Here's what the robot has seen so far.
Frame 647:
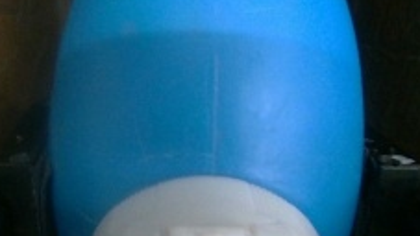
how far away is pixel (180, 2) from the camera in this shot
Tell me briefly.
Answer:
Approximately 2.6 inches.
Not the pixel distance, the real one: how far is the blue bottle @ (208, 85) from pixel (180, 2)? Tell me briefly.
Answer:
Around 0.6 inches.
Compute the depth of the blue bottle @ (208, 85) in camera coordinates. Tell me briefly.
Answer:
2.6 inches, roughly.
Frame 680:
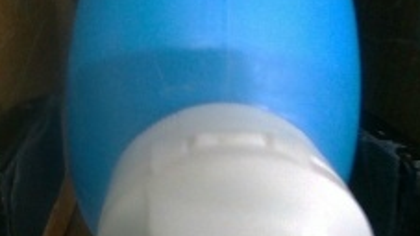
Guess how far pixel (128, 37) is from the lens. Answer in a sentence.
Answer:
The camera is 2.4 inches from pixel (128, 37).
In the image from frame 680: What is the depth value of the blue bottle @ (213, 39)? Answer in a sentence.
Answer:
It's about 2.4 inches away.
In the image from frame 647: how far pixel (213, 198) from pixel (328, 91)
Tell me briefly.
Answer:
Around 1.1 inches, point to point.
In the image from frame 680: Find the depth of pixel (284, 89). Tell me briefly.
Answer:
About 2.6 inches.
